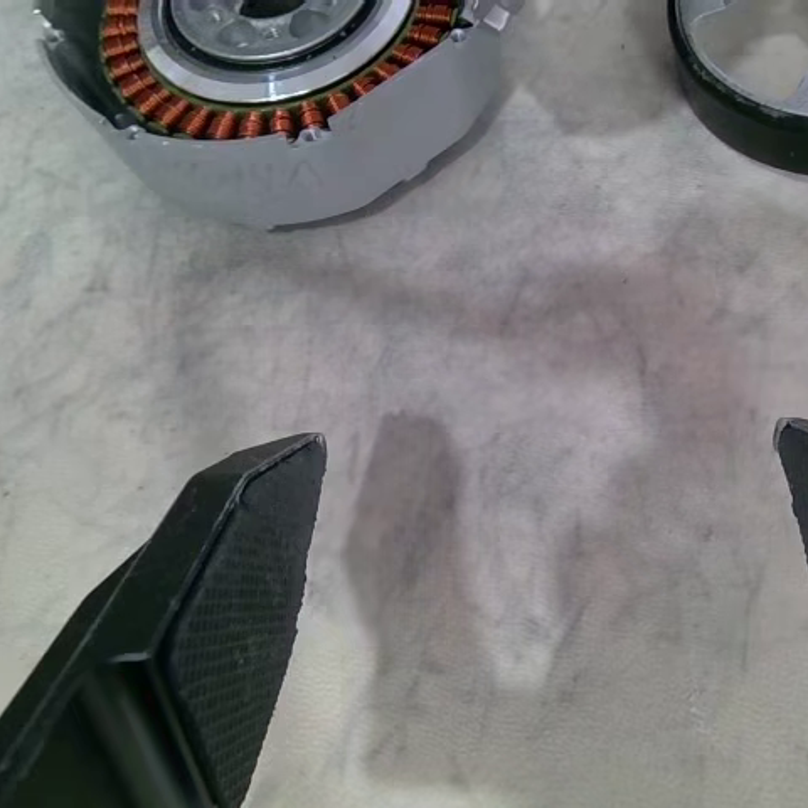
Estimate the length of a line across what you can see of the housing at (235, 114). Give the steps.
Actual size ≈ 7.7 cm
Edge pixels: (85, 114), (482, 114)
Size in pixels = 482 - 85 = 397 px
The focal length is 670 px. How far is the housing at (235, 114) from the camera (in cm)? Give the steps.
Distance from the camera = focal length × actual size / size in pixels = 670 × 7.7 / 397 = 13.0 cm
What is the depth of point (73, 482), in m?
0.134
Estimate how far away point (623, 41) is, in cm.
15.7
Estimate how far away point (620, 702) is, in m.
0.110
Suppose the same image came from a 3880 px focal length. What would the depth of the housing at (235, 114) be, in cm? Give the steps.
Distance from the camera = focal length × actual size / size in pixels = 3880 × 7.7 / 397 = 75.3 cm
